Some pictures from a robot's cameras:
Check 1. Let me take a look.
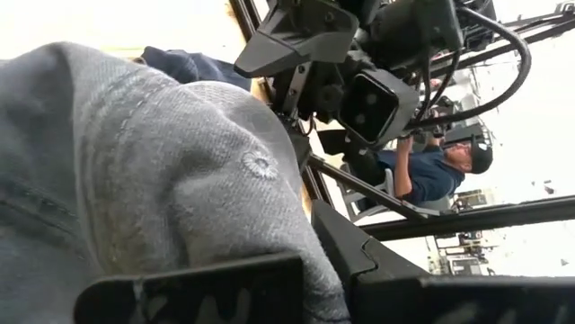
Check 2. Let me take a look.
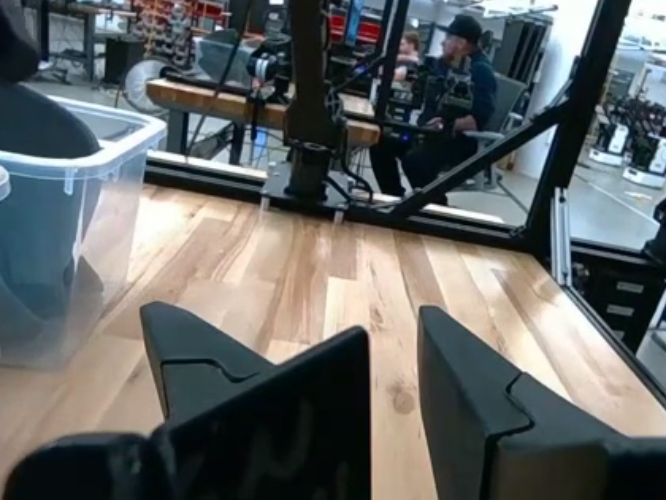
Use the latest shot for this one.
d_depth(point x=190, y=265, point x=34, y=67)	0.221 m
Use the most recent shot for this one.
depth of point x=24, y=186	0.325 m
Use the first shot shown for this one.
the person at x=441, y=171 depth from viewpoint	1.771 m
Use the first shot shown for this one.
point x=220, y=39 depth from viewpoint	0.564 m
